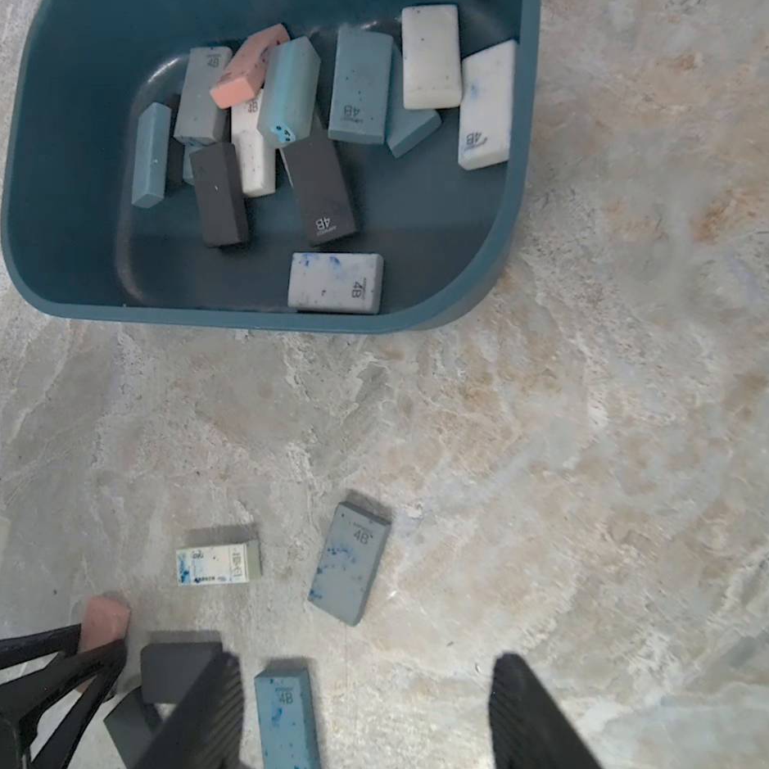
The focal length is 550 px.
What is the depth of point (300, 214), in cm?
27.5
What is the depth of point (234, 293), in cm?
28.6
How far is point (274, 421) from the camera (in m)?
0.274
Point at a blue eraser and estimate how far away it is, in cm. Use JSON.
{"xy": [287, 727], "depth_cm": 24.7}
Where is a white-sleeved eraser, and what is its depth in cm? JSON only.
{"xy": [430, 24], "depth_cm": 24.1}
